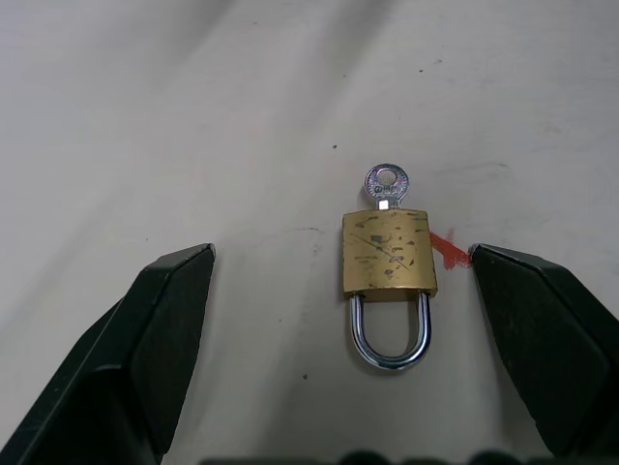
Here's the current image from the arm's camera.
Determine whether pixel (360, 363) is located at a distance greater than 4.8cm from the camera. Yes or no?
yes
Work out which of pixel (482, 77) and pixel (537, 357) is closer to the camera.
pixel (537, 357)
i need the depth for pixel (228, 451)
around 8.5cm
